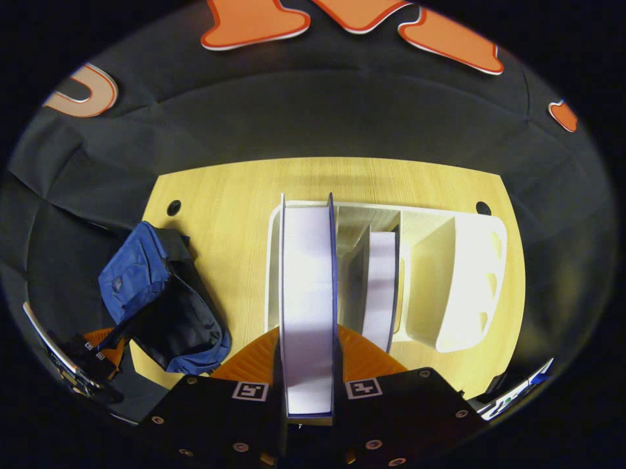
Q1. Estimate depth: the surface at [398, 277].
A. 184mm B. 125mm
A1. A

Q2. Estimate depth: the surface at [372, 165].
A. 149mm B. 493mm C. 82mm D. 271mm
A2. B

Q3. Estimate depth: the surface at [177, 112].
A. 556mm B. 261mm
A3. B

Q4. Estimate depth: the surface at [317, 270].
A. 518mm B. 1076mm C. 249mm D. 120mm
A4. D

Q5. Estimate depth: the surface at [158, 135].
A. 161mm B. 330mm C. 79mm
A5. B

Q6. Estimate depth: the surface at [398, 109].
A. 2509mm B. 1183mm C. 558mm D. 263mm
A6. D

